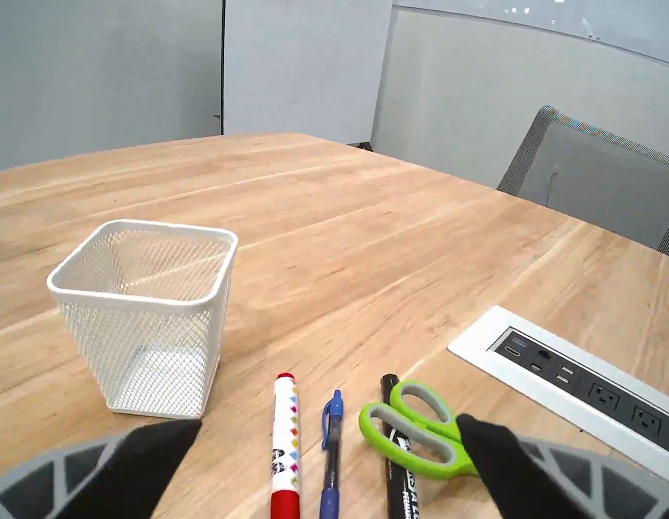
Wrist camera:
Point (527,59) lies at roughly 227 cm from the camera.
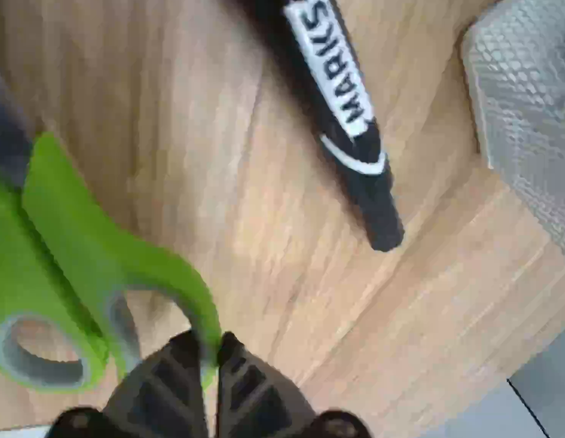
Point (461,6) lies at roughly 11 cm from the camera.
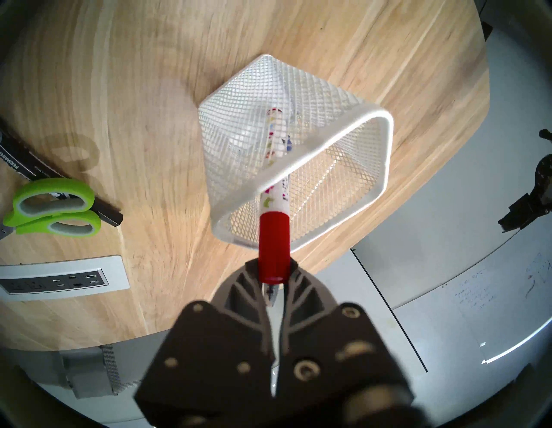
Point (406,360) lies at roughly 156 cm from the camera.
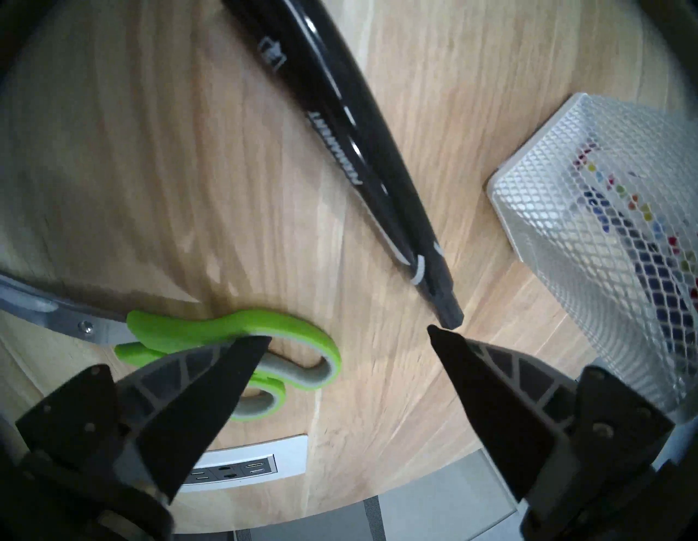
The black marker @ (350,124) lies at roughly 6 cm from the camera.
